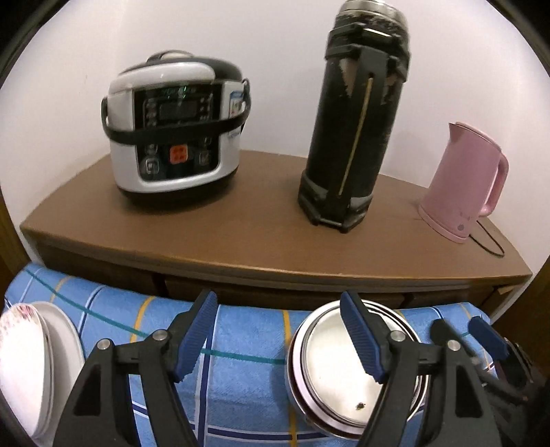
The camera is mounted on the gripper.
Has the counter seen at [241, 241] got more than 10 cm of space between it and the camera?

Yes.

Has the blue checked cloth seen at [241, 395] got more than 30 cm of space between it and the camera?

No.

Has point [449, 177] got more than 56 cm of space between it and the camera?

No.

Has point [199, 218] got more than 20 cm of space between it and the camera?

Yes.

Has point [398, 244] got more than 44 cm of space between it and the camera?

No.

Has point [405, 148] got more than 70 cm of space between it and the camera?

No.

